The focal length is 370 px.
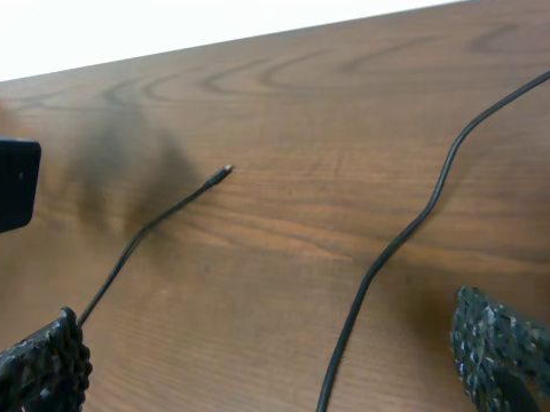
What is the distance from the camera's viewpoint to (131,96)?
566 mm

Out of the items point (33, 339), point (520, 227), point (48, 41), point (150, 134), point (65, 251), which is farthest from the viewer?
point (48, 41)

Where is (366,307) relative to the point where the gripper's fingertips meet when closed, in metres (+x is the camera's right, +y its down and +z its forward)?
(0.069, 0.038, 0.173)

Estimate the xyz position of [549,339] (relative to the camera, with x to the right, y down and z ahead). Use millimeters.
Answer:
(51, 25, 71)

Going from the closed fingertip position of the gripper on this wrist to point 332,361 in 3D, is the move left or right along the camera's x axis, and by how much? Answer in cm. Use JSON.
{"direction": "right", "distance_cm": 4.3}

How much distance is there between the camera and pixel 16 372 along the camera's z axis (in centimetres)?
6.8

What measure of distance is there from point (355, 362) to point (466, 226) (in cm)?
12.9

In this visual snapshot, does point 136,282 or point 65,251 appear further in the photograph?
point 65,251

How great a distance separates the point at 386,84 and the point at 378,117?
1.96 inches

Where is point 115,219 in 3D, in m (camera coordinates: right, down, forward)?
(-0.180, 0.015, 0.409)

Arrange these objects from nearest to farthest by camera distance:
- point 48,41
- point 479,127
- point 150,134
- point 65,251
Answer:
point 479,127, point 65,251, point 150,134, point 48,41

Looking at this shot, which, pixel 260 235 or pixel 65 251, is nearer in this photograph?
pixel 260 235

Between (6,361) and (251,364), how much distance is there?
22.0 cm

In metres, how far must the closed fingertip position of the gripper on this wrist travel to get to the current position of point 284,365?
0.184

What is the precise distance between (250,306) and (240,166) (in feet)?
0.518

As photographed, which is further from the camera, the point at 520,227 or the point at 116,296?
the point at 116,296

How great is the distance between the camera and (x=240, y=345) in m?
0.280

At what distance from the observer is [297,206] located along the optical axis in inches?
13.37

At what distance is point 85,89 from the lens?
25.03 inches

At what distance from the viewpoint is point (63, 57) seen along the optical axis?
27.69 inches

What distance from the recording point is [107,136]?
51.9 cm

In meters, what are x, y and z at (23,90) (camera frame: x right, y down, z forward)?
(-0.519, -0.238, 0.735)

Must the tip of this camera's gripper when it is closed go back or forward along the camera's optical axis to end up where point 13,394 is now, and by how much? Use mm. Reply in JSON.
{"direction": "back", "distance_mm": 29}

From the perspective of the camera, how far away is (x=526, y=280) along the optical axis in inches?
9.71

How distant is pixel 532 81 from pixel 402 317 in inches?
9.83

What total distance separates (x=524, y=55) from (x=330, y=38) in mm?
217

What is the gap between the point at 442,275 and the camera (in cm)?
26.5
